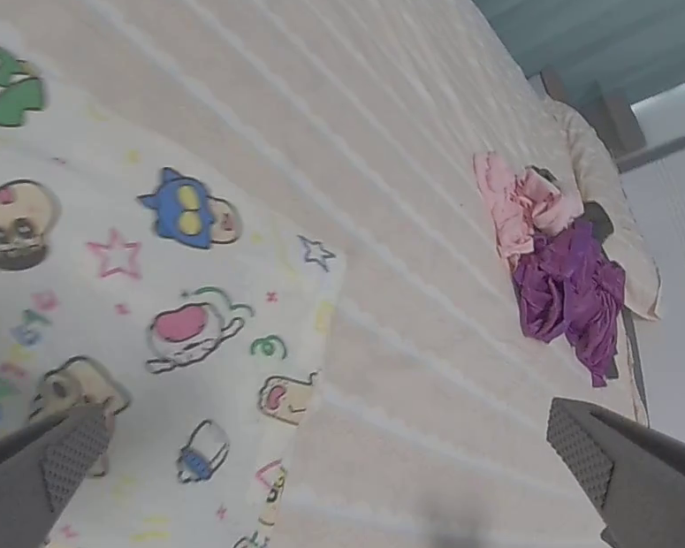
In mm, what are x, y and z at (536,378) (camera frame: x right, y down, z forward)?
(289, 162, 665)

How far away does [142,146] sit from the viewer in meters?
0.223

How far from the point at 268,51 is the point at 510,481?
1.809ft

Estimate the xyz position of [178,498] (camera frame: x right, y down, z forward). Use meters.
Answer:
(-0.073, 0.104, 0.197)

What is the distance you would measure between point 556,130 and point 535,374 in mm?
971

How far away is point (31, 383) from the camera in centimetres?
16.0

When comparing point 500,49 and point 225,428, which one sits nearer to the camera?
point 225,428

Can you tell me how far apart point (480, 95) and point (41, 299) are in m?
0.874

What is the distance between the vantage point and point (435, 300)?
49.5 cm

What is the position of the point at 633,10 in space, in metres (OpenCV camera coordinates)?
(1.104, -0.931, 1.352)

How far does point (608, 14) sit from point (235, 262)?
181.3cm

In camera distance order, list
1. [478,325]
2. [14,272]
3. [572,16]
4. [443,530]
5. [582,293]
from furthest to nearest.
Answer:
[572,16] > [582,293] > [478,325] > [443,530] > [14,272]

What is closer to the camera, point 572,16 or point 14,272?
point 14,272

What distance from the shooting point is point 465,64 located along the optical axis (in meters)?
0.848

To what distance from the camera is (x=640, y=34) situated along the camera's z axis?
1447 millimetres

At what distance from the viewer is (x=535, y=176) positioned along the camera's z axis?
0.752 meters

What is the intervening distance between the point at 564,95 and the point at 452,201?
1.486 metres

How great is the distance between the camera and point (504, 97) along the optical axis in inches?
39.33

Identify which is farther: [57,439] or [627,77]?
[627,77]

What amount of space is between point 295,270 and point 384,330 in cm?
16.4

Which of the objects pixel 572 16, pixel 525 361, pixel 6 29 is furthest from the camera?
pixel 572 16

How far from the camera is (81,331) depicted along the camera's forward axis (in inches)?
7.21

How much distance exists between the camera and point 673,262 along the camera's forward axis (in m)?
1.332
